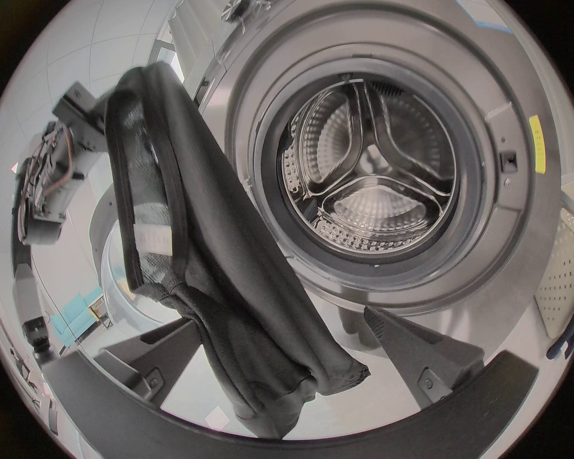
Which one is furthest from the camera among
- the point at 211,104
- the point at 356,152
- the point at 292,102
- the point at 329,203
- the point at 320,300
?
the point at 329,203

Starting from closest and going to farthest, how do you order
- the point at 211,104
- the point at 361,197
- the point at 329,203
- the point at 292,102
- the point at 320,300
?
the point at 292,102
the point at 211,104
the point at 320,300
the point at 361,197
the point at 329,203

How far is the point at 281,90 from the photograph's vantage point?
0.513ft

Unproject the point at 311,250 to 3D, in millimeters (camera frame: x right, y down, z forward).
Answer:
(47, 44, 310)

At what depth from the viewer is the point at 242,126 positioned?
22.6cm

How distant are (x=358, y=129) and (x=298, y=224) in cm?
31.2

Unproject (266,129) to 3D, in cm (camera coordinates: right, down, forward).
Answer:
(-3.0, -14.4, 20.0)

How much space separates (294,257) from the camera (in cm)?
31.7

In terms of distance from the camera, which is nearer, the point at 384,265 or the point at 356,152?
the point at 384,265

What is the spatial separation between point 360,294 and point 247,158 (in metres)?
0.317

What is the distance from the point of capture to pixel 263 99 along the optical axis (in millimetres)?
182

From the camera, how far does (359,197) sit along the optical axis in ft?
1.515

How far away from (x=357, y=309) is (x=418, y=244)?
166 mm

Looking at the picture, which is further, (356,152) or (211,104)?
(356,152)

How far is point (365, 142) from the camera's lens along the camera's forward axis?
0.364 meters

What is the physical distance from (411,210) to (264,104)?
1.468ft

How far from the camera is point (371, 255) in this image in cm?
27.8

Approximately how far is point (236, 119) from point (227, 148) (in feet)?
0.205

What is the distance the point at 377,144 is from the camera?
34.6cm

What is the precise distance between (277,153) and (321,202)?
1.029ft

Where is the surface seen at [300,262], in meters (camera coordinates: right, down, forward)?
(0.027, 0.068, 0.315)

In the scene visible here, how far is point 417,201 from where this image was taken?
1.154 feet

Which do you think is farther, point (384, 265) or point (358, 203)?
point (358, 203)
